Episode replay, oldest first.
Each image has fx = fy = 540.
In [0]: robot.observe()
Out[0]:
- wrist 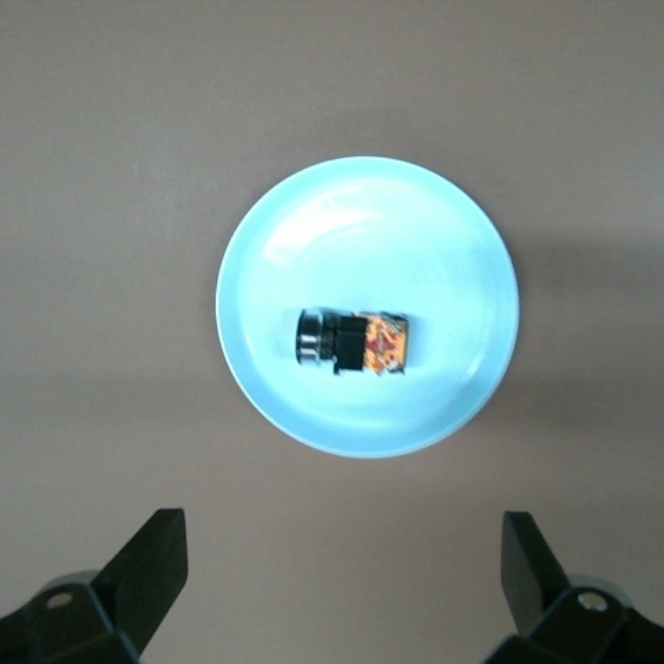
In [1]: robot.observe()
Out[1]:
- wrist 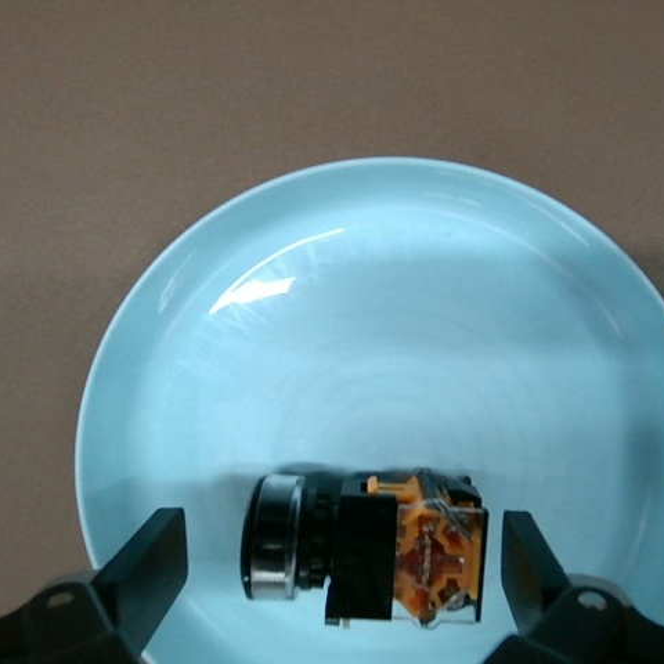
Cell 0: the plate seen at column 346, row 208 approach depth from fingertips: 176 mm
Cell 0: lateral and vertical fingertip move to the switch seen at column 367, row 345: right 4 mm, up 44 mm
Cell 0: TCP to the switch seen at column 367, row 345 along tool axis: 161 mm
